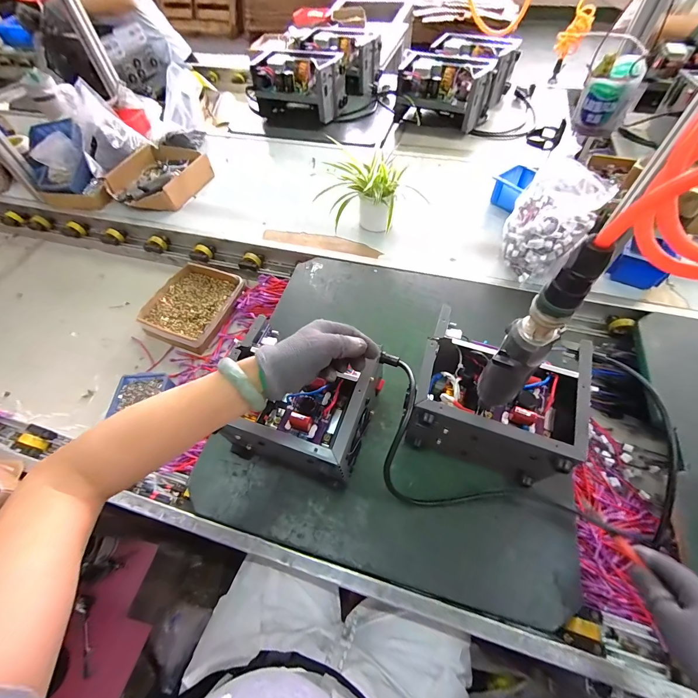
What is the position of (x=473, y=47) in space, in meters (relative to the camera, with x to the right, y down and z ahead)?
(0.452, -1.094, 1.191)

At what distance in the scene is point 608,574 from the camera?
0.49 m

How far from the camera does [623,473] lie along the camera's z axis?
58.4 centimetres

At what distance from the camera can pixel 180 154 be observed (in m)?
1.14

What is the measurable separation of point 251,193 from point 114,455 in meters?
0.90

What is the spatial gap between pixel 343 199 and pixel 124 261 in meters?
0.67

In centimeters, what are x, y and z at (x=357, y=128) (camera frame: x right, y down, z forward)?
(3.3, -84.6, 126.3)

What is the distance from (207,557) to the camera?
108.0 centimetres

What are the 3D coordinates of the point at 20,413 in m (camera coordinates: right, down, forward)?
(-0.719, 0.142, 0.720)

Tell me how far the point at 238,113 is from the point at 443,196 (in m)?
1.30

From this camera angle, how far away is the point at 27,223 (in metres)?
1.01

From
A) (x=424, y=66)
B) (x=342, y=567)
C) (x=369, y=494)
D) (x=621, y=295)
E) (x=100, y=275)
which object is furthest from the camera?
(x=424, y=66)

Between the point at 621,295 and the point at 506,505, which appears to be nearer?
the point at 506,505

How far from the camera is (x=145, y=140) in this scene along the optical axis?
1.06 m

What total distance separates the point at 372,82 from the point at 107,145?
979mm

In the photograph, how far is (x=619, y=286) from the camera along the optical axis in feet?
2.36

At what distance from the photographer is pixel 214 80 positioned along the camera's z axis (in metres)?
1.54

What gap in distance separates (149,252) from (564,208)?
3.423 ft

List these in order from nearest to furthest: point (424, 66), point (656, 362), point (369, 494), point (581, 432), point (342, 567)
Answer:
point (581, 432), point (342, 567), point (369, 494), point (656, 362), point (424, 66)

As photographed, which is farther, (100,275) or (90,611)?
(100,275)

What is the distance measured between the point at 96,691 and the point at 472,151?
5.739 ft

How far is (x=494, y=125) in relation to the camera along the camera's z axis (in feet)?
3.80

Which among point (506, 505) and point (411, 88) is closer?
point (506, 505)
